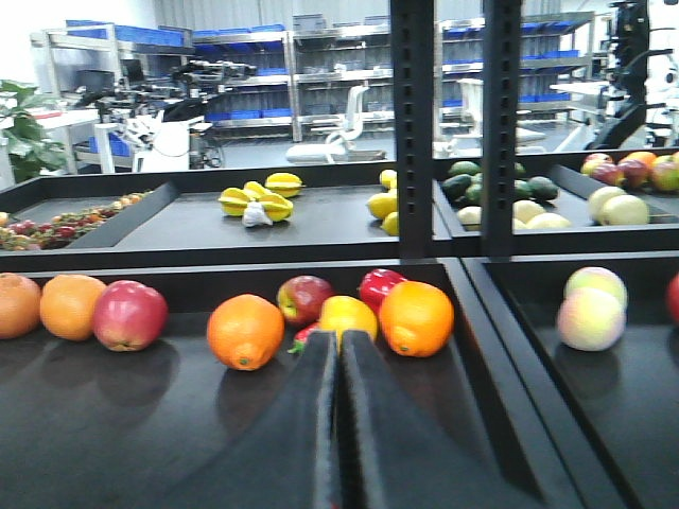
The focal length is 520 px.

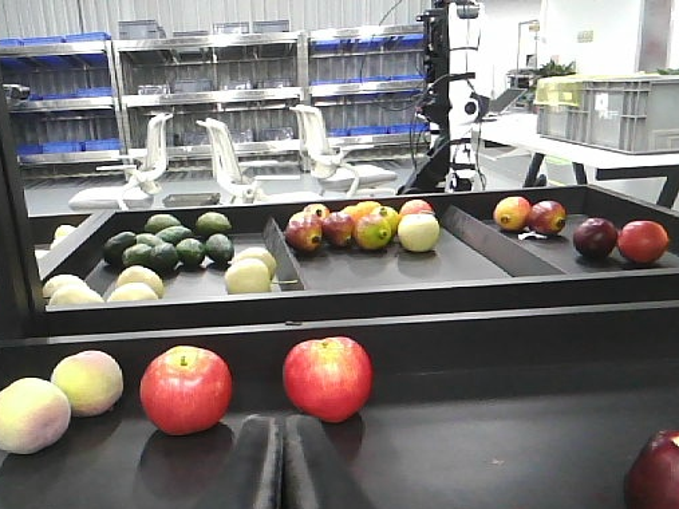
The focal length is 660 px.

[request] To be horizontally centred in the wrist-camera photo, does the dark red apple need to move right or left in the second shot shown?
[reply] left
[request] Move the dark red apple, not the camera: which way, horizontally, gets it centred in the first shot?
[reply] right
